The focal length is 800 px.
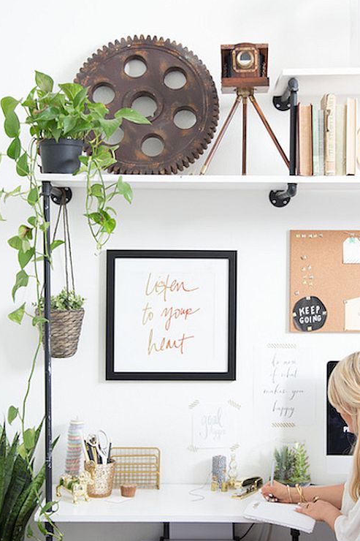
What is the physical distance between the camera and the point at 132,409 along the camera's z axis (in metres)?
2.57

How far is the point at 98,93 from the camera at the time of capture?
2.55m

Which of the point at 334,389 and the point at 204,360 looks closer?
the point at 334,389

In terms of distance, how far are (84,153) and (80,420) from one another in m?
0.82

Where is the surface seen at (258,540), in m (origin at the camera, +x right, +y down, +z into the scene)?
(0.25, 0.87, 2.57)

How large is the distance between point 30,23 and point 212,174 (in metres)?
0.75

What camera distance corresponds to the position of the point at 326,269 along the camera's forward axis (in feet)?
8.36

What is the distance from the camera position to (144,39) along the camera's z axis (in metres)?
2.52

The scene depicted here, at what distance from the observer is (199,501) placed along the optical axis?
7.71 feet

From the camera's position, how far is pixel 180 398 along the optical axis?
101 inches

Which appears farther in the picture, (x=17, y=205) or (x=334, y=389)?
(x=17, y=205)

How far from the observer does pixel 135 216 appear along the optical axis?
2575 millimetres

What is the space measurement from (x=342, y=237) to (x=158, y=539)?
113 cm

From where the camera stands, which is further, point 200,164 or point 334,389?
point 200,164

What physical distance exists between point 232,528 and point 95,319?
0.78 metres

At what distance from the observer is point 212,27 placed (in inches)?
101

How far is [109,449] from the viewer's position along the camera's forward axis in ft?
8.03

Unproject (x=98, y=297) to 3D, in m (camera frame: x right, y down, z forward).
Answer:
(-0.26, 0.09, 2.59)

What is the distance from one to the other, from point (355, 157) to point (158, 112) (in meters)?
0.63

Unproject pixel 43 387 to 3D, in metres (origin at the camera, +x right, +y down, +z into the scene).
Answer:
(-0.44, 0.37, 2.59)

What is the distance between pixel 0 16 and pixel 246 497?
1.69 metres
